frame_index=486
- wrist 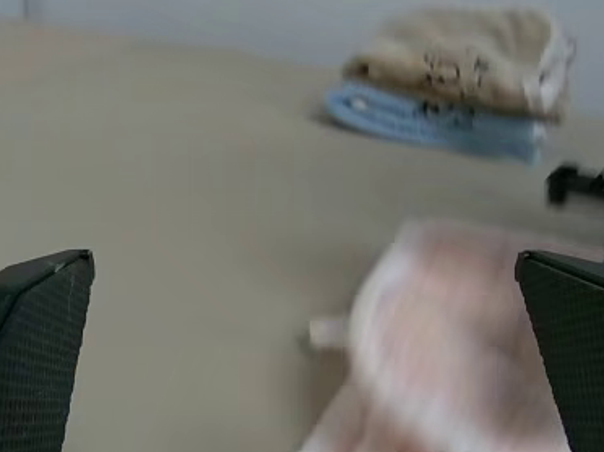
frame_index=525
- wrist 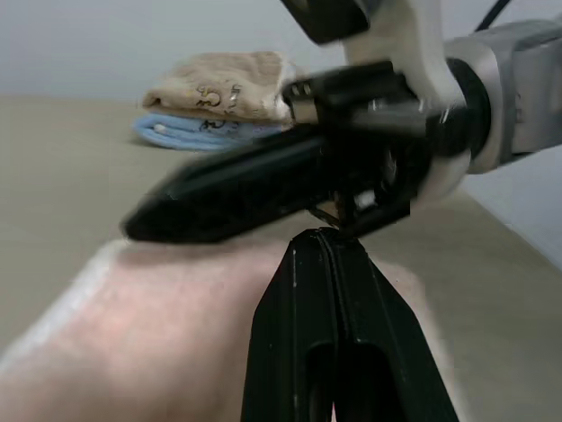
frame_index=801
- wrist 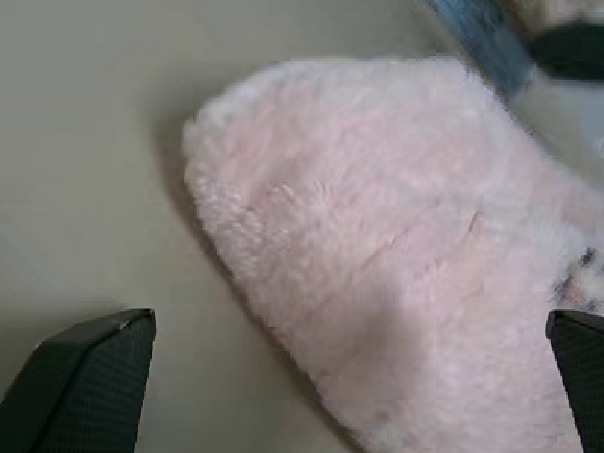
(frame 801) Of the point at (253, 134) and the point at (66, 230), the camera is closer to the point at (66, 230).
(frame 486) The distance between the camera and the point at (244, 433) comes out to 18.0 cm.
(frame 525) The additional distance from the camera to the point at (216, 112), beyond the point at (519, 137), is 20.6 cm.
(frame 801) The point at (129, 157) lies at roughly 12.3 cm from the camera.
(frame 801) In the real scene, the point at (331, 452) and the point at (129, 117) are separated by 8.1 cm, point to point.
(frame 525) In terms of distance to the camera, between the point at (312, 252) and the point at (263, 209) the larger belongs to the point at (263, 209).
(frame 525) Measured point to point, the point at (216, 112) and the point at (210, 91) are 2.0 cm apart.
